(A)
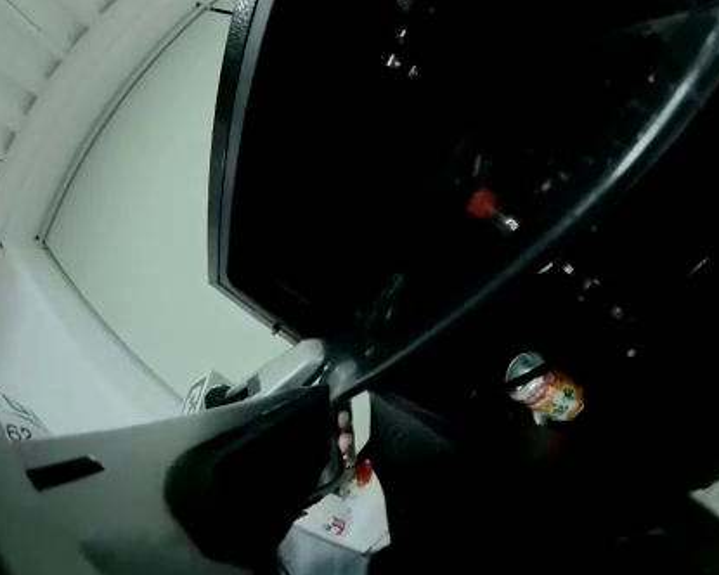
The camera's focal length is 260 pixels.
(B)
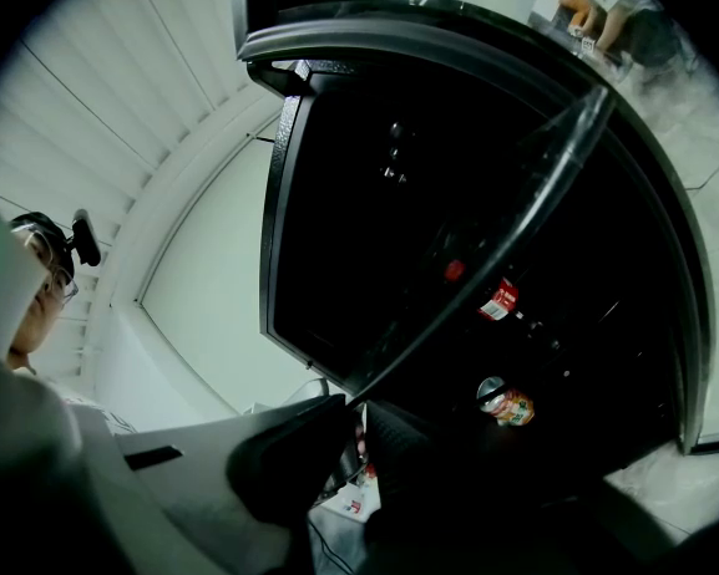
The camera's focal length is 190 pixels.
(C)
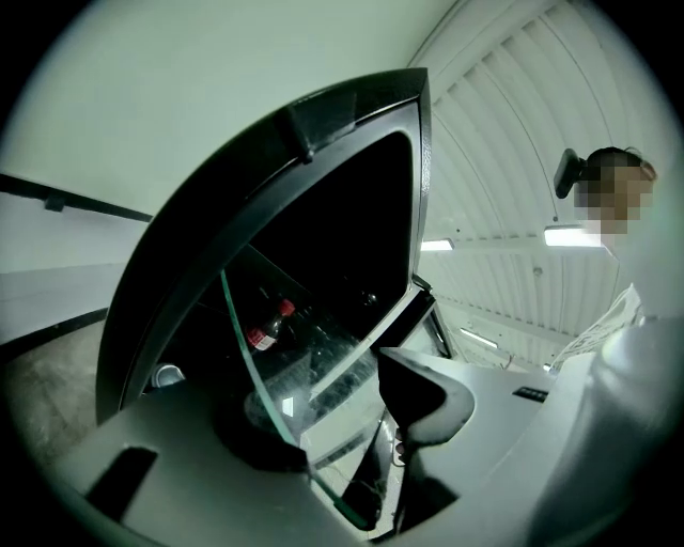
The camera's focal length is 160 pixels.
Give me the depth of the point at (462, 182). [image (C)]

Somewhere near 152.5 centimetres.

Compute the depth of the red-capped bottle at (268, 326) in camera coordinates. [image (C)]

The red-capped bottle at (268, 326) sits about 24.5 centimetres away.

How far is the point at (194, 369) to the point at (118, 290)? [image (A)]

I'd say 51.8 centimetres.

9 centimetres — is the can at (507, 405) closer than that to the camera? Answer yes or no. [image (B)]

No

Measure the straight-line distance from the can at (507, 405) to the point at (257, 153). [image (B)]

Somewhere around 191.5 centimetres.

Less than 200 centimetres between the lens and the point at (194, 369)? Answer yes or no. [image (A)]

Yes

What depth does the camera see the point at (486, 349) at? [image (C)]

About 316.6 centimetres.

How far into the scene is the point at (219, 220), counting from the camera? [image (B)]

110.1 centimetres.

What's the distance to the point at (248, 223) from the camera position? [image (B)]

Looks like 108.0 centimetres.

